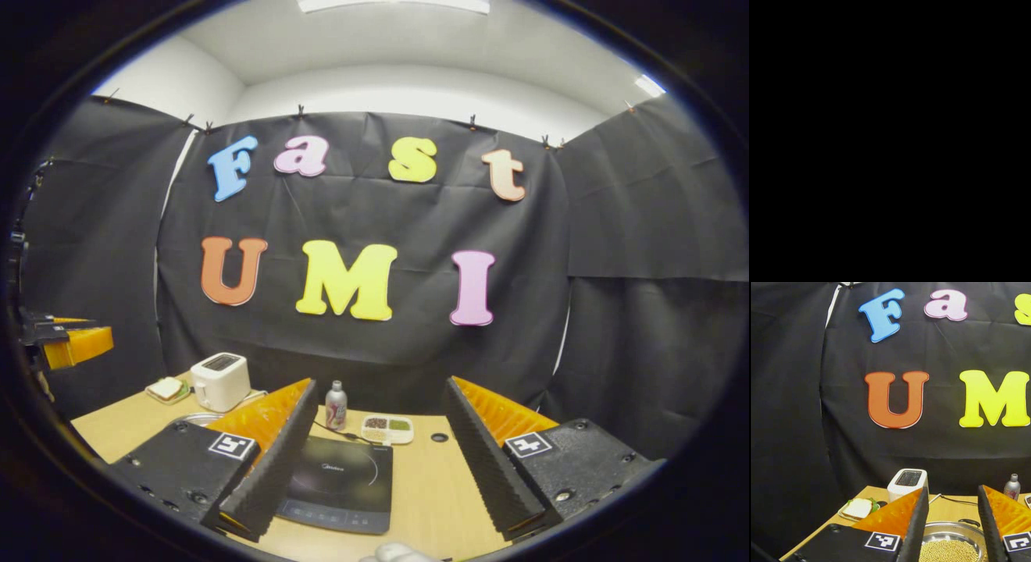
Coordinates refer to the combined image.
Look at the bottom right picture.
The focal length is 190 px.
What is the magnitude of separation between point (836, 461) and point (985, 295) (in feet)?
4.20

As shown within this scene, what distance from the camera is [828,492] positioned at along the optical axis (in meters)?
0.95

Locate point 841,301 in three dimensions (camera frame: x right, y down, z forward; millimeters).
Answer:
(-392, -797, 910)

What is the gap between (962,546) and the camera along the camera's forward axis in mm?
398

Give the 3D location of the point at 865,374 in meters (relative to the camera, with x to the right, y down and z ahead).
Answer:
(-0.137, -0.259, 0.901)

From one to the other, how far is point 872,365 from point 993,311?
0.68 m

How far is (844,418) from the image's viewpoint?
0.96 metres

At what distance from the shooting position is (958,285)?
70.1cm

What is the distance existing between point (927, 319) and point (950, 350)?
22.8cm

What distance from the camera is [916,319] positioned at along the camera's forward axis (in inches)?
31.25

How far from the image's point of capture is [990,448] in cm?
74.6

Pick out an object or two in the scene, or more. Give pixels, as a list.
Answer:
- pot (951, 556)

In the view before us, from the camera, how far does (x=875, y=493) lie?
825 millimetres

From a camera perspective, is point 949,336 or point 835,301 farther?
point 835,301

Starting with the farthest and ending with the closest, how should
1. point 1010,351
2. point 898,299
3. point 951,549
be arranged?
point 898,299
point 1010,351
point 951,549

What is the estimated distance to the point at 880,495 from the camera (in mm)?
813

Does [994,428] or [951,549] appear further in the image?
[994,428]

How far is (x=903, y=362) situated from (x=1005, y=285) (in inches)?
30.01
